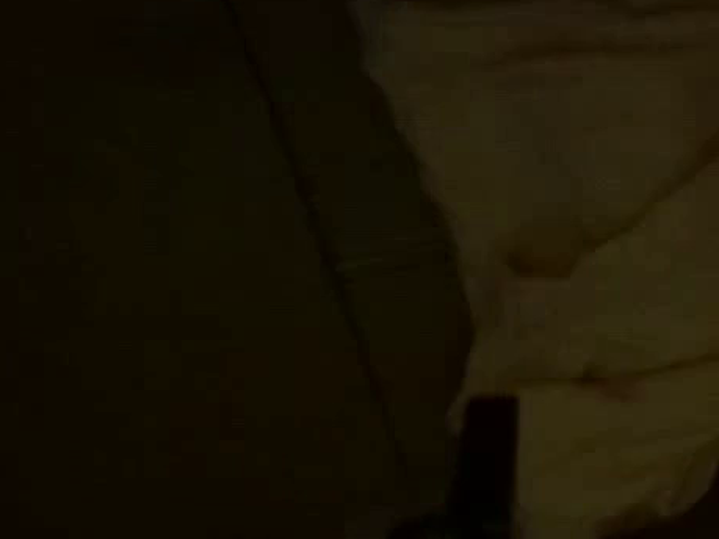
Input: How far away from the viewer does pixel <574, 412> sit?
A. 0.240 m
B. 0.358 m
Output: B. 0.358 m
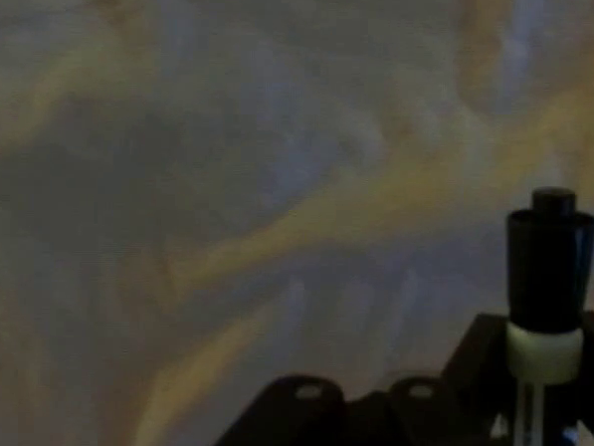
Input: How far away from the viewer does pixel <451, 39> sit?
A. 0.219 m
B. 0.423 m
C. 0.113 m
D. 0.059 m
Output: A. 0.219 m
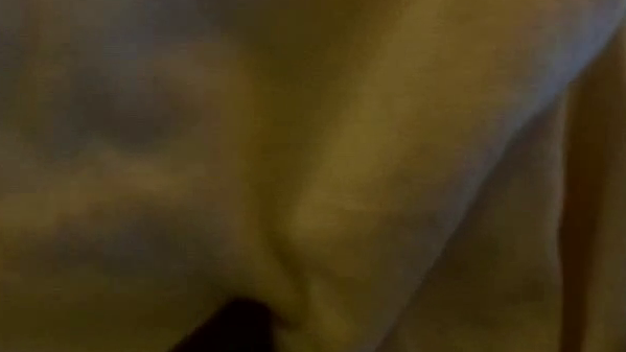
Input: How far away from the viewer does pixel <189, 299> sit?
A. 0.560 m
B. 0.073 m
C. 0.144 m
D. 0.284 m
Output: C. 0.144 m
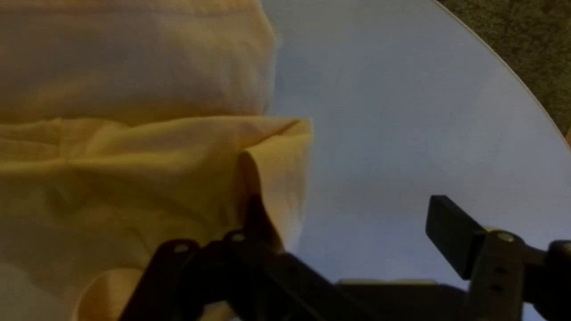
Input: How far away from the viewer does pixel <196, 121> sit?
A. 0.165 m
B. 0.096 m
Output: A. 0.165 m
